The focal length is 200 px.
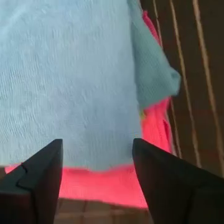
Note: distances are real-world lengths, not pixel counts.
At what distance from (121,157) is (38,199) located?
7.5cm

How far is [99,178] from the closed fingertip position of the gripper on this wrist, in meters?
0.044

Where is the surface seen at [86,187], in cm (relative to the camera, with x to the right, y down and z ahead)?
(-1.9, 5.6, 14.7)

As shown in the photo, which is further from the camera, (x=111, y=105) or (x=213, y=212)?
(x=111, y=105)

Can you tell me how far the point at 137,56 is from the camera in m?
0.138

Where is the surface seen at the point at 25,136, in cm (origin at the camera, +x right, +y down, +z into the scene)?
(-6.2, 1.8, 13.7)

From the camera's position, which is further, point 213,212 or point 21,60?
point 21,60

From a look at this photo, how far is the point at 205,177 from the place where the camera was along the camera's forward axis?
7.0 cm

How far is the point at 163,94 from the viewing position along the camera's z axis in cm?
14.4

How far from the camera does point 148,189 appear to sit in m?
0.090

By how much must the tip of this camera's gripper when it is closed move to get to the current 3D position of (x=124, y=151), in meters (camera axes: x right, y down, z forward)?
(0.014, 0.005, 0.020)

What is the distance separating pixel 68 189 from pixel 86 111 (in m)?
0.065

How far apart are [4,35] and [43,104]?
6.2 cm

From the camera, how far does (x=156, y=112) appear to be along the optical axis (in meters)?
0.149

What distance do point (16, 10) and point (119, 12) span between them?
0.080 m

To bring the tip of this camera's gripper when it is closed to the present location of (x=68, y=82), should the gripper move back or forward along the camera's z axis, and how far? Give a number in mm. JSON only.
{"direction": "forward", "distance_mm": 24}

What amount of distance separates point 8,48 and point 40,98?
0.045m

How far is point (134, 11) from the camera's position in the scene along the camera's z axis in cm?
13.8

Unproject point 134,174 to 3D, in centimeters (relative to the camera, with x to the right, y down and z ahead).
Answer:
(1.5, 4.2, 13.9)

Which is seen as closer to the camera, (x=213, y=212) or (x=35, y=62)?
(x=213, y=212)

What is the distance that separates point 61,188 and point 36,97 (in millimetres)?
73

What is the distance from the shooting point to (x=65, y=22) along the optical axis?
135 millimetres

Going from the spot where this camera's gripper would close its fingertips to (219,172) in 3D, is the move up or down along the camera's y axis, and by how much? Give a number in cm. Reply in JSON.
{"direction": "down", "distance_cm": 4.0}

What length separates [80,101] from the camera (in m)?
0.133

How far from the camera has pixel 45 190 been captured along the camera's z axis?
0.068m
